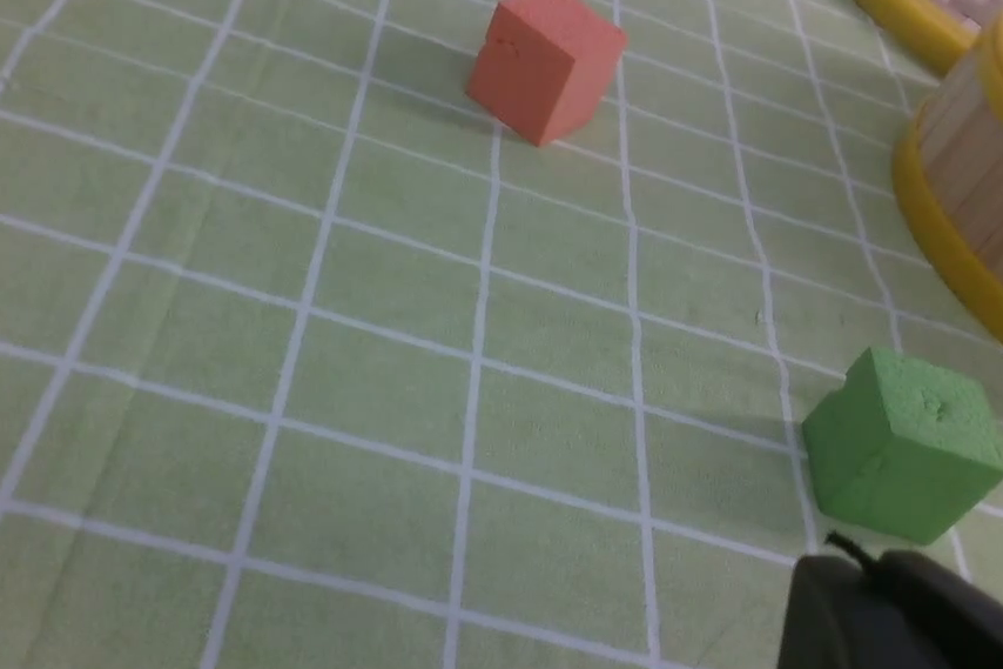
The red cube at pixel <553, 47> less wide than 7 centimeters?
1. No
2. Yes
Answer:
2.
